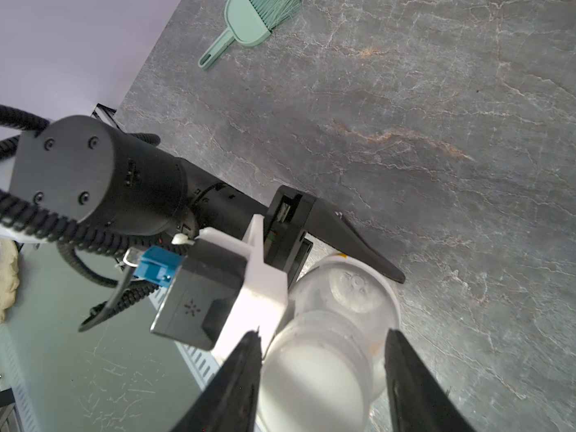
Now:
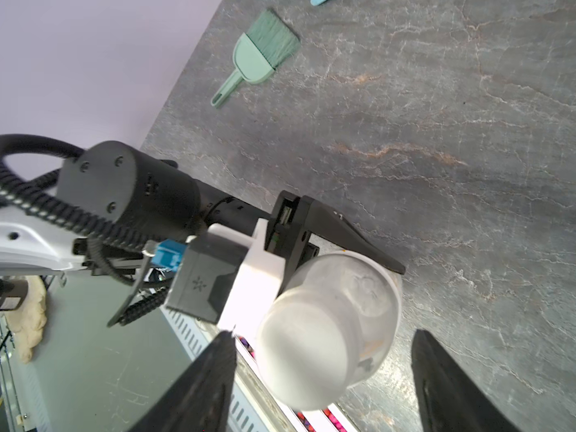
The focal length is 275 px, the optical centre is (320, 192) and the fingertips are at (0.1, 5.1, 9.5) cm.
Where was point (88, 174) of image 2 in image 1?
[54, 153]
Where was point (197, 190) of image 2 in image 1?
[184, 174]
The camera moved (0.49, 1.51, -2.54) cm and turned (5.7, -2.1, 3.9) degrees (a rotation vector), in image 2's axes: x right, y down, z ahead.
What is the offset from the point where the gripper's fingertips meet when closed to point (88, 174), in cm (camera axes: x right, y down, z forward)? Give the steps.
Same point in image 1: (54, 153)
Lens distortion: small
With the camera's turn undone = (54, 153) rotated by (-5.7, 2.1, -3.9) degrees = (73, 199)
Parallax in y = 199 − 174 = 25 px
Pixels from centre = 199 − 192 = 7 px
Depth = (focal length × move down − pixels from centre × move ahead) / parallax = (275 × 1.51 − 7 × (-2.54)) / 25 = (415.25 − (-17.78)) / 25 = 433.03 / 25 = 17.3 cm
Right of the camera = (x − centre x) × depth / focal length = (88 − 320) × 17.3 / 275 = -14.6 cm
Down from the camera = (y − centre y) × depth / focal length = (174 − 192) × 17.3 / 275 = -1.1 cm
From the fingertips = (right, down, depth) − fingertips = (-14.6, -1.1, 17.3) − (0.1, 5.1, 9.5) = (-14.7, -6.2, 7.8) cm
Is that point where the fingertips would close? no
